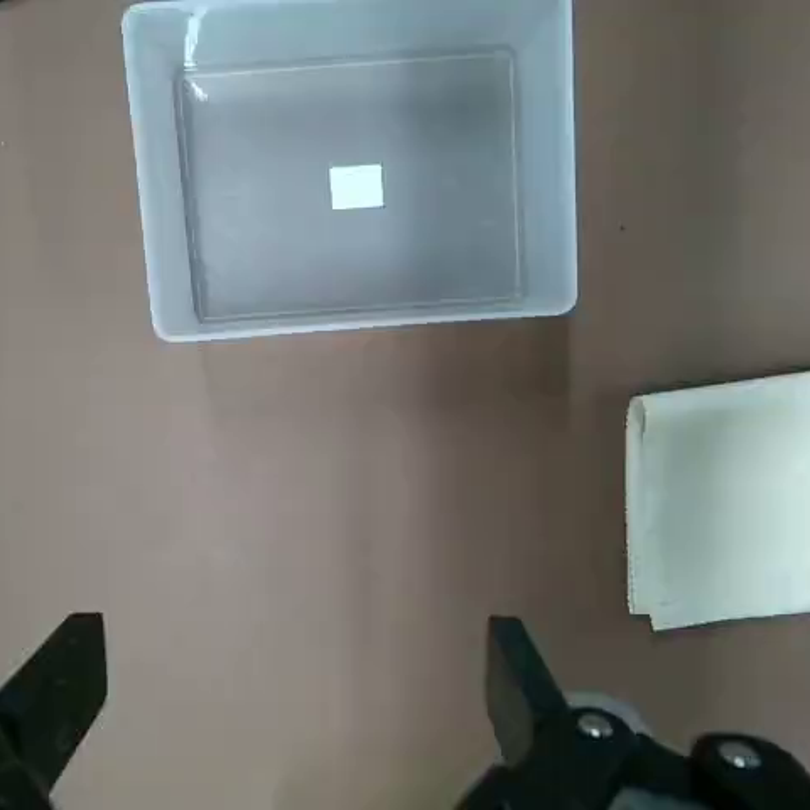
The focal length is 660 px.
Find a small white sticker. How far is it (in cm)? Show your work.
Position in the image: (356, 188)
Edges: (329, 188), (381, 185)
Size in the image = √((381 - 329)² + (188 - 185)²) = 52 px
Real size ≈ 4.6 cm
Distance from the camera = focal length · real size / size in the image = 660 · 4.6 / 52 = 58.4 cm
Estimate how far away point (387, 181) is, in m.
0.579
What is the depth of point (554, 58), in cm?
48.9
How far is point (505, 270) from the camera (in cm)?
59.1
